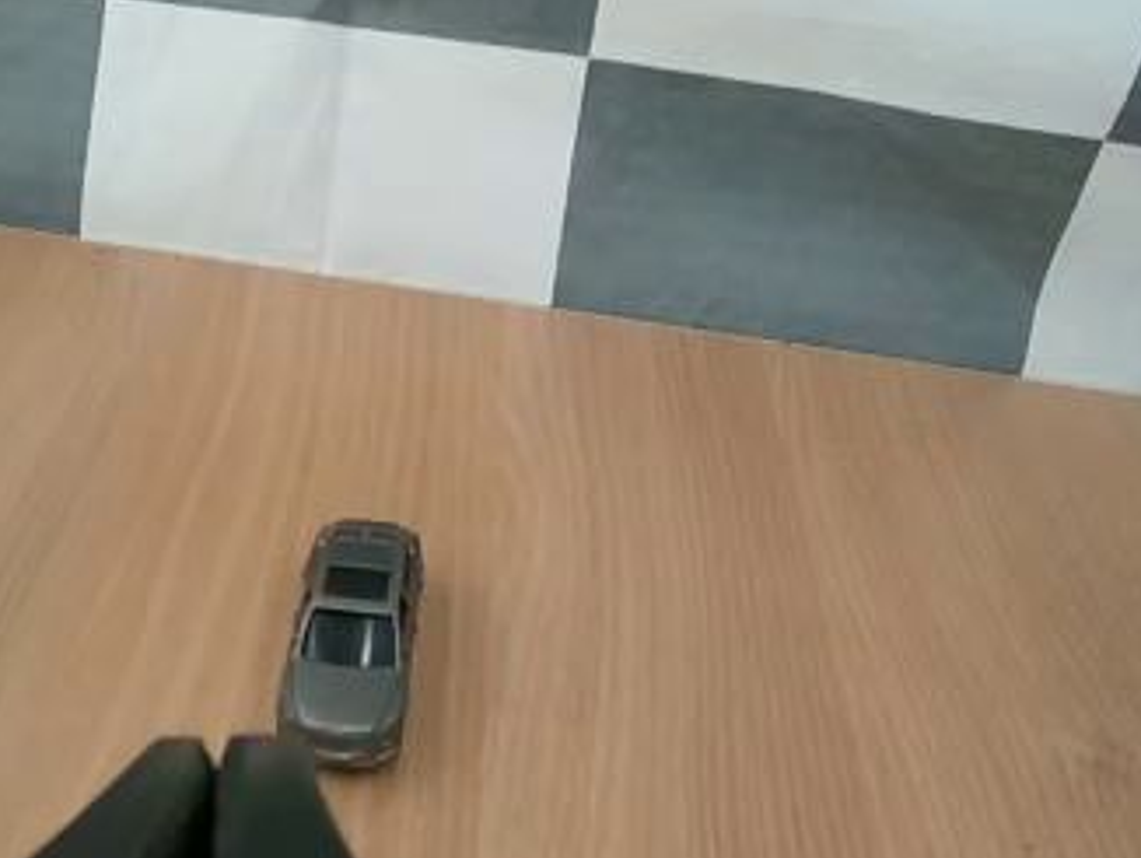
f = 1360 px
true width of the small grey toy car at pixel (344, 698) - 26 millimetres.
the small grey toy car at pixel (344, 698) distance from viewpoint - 276 millimetres.
